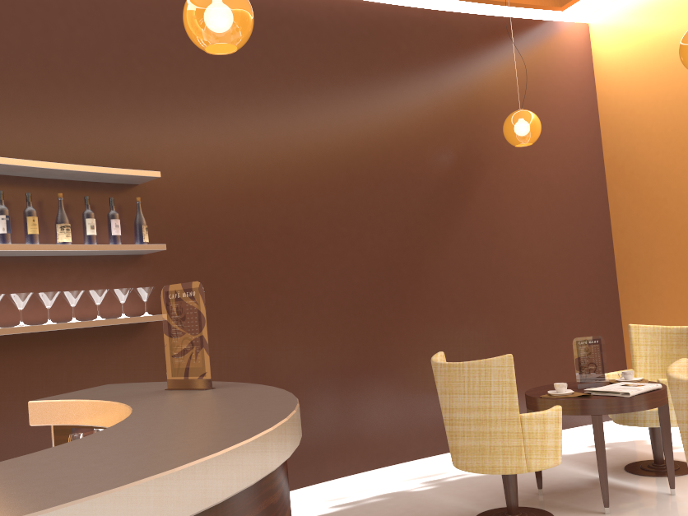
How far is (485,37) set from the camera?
6.44 m

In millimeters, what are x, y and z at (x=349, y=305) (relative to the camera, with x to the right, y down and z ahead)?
(41, 364, 5558)

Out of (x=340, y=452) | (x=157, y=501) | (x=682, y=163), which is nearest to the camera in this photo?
(x=157, y=501)

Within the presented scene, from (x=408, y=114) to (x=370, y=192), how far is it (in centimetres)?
77

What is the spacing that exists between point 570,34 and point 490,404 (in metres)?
4.22

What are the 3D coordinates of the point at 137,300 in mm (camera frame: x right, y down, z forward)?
(-1276, 265, 4523)

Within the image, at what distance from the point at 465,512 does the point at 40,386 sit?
104 inches

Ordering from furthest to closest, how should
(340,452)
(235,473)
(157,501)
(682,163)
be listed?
(682,163)
(340,452)
(235,473)
(157,501)

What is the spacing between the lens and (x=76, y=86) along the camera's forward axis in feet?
14.4

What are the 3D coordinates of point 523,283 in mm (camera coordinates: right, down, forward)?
(1569, 223, 6356)

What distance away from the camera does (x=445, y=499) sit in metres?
4.91

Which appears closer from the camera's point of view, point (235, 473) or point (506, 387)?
point (235, 473)

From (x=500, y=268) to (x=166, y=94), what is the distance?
3132 mm

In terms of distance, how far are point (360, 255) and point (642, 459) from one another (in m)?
2.63

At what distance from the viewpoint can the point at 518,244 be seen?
20.9 feet

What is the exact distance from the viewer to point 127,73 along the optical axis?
465 centimetres

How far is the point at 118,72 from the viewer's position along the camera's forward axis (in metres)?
4.60

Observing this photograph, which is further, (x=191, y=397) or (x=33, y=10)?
(x=33, y=10)

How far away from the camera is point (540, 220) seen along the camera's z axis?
649 centimetres

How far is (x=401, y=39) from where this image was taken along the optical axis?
6.05m

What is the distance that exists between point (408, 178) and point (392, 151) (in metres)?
0.26

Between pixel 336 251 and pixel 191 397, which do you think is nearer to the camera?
pixel 191 397

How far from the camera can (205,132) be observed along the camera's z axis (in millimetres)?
4996
